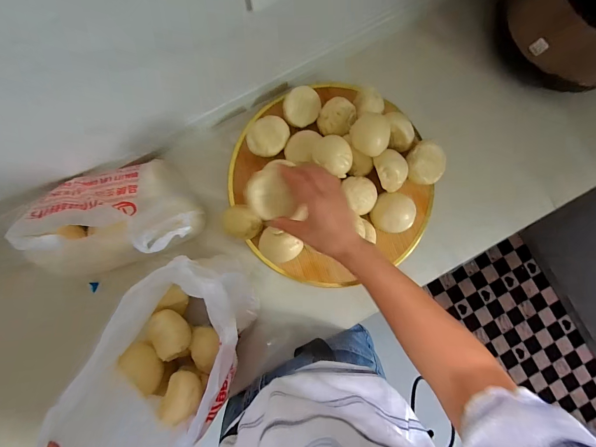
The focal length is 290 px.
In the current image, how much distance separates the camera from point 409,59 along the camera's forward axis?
2.205 feet

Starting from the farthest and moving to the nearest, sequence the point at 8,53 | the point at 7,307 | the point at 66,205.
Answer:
1. the point at 7,307
2. the point at 8,53
3. the point at 66,205

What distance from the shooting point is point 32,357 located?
0.611 m

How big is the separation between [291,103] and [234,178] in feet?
0.599

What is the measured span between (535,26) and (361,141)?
0.349 meters

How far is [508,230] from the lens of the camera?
60.9 cm

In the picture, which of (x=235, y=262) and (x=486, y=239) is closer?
(x=235, y=262)

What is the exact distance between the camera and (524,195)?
0.614 meters

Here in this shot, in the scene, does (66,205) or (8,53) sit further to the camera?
(8,53)

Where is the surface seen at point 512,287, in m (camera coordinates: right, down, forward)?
(1.042, 0.313, 1.426)

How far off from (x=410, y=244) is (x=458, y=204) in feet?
0.514

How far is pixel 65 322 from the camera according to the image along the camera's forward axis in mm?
629

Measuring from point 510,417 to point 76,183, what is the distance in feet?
2.155

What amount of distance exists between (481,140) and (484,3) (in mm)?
270

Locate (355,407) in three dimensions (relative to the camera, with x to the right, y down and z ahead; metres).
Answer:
(0.070, 0.225, 0.359)

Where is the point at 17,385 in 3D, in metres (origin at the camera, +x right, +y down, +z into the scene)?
(-0.571, 0.329, 0.597)

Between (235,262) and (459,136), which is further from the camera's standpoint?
(459,136)

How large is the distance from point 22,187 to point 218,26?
0.491 metres

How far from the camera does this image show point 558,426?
0.210m

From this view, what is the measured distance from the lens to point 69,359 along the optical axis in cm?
63.5

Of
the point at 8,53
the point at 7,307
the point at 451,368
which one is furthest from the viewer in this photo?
the point at 7,307

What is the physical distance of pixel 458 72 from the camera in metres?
0.640

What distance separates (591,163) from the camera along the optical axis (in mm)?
608
